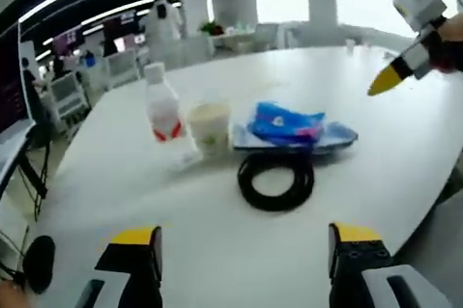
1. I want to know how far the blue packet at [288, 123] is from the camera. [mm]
369
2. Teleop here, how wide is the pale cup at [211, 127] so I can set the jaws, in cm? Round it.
6
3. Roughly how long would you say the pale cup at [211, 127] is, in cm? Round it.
9
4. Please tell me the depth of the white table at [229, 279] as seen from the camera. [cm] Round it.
18
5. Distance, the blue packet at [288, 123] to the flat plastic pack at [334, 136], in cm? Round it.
9
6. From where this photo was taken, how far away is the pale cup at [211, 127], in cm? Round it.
31
